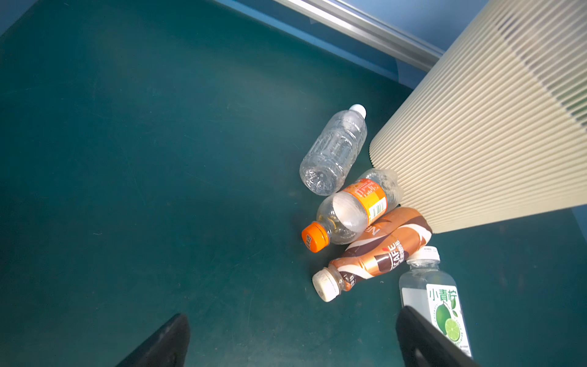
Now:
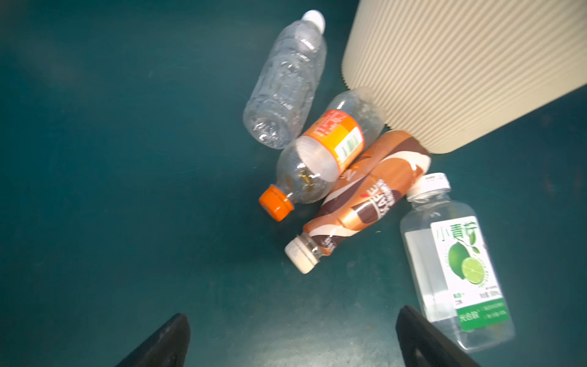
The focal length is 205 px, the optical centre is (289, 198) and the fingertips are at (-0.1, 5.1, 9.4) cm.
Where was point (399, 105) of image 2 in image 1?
[410, 189]
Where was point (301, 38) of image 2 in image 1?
[354, 123]
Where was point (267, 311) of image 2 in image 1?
[287, 329]
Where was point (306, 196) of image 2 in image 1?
[337, 238]
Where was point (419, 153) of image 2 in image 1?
[425, 229]
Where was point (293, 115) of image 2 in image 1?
[341, 175]
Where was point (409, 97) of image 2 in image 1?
[419, 187]
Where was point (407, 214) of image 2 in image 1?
[405, 273]
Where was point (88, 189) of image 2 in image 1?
[157, 181]
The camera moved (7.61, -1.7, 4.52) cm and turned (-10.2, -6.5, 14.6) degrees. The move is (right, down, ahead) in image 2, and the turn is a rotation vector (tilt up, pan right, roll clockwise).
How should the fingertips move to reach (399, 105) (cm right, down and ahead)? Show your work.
In image 1: (410, 189)
Lens distortion: small
With the camera's turn undone = (410, 189) rotated by (10.2, 6.5, -14.6) degrees = (437, 112)
Parallax in x = 437 - 399 = 38 px
Pixels from centre = 437 - 289 = 148 px
Depth = (focal length * move right - pixels from centre * move ahead) / parallax = (205 * 7.61 - 148 * 4.52) / 38 = (1560.05 - 668.96) / 38 = 891.09 / 38 = 23.4 cm
Right of the camera ≈ 12.5 cm
Down from the camera ≈ -9.9 cm
Offset = (right, down, depth) - fingertips = (12.5, -9.9, 23.4) - (-0.1, 5.1, 9.4) = (12.6, -15.0, 14.0) cm
Is that point where the fingertips would close? no
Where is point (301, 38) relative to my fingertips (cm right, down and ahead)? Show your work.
In image 1: (354, 123)
Lens distortion: small
With the camera's turn undone = (354, 123) rotated by (10.2, 6.5, -14.6) degrees = (359, 55)
Parallax in x = 359 - 301 = 58 px
Pixels from centre = 359 - 289 = 70 px
Depth = (focal length * move right - pixels from centre * move ahead) / parallax = (205 * 7.61 - 70 * 4.52) / 58 = (1560.05 - 316.4) / 58 = 1243.65 / 58 = 21.4 cm
Right of the camera ≈ 1.2 cm
Down from the camera ≈ -15.6 cm
Offset = (right, down, depth) - fingertips = (1.2, -15.6, 21.4) - (-0.1, 5.1, 9.4) = (1.3, -20.7, 12.0) cm
Is that point where the fingertips would close? no
